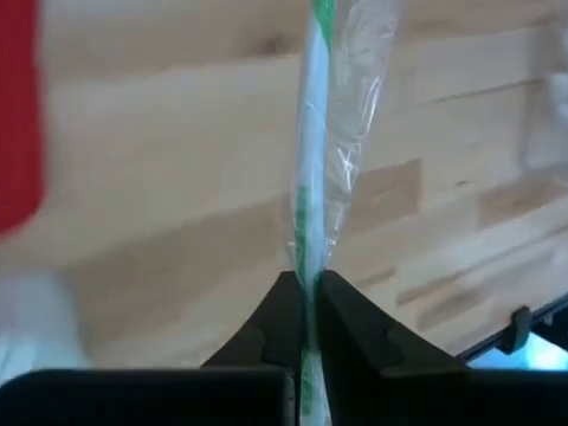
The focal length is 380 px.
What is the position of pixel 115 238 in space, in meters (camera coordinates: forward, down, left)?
(0.222, 0.015, 0.098)

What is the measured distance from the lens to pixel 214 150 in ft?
0.770

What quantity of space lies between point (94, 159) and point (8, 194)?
0.044 m

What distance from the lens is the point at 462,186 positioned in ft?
1.130

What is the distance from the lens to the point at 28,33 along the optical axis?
0.175 m

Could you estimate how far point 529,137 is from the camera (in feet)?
1.209

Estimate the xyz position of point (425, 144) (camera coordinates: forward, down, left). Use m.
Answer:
(0.311, -0.055, -0.114)

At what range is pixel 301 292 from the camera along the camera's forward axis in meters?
0.090

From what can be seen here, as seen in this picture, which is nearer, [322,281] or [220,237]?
[322,281]

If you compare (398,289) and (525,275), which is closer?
(398,289)

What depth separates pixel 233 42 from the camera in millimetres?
221

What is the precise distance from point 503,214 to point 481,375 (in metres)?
0.402

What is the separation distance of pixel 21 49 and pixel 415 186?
0.277 metres

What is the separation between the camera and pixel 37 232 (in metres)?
0.202

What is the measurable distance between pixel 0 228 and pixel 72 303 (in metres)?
0.058

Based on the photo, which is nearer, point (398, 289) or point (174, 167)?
point (174, 167)

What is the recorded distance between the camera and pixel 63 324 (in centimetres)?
22.1
